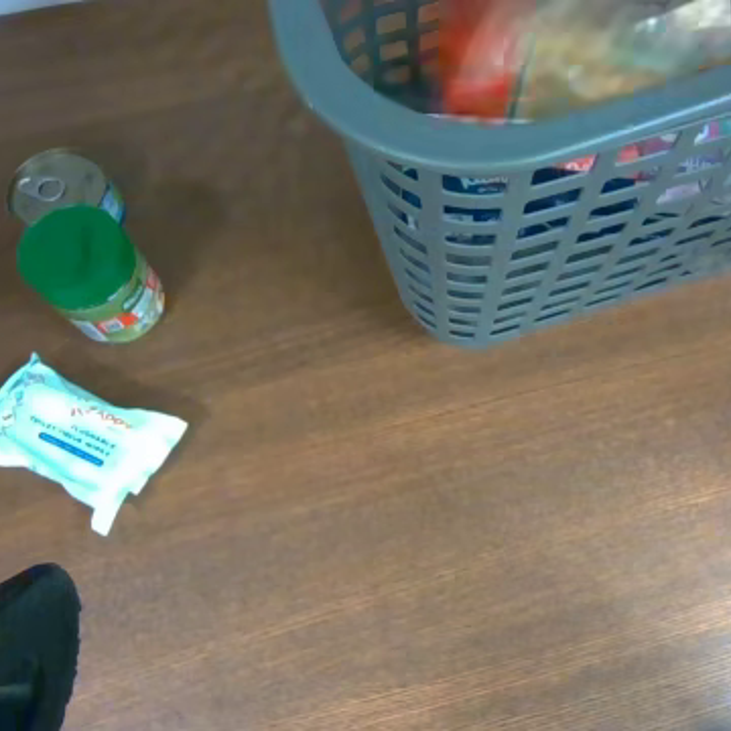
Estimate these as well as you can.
For alignment with the green lid, the direction of travel is left.
Moving straight along its axis, the tool tip reaches the level of the green lid after 13.3 inches.
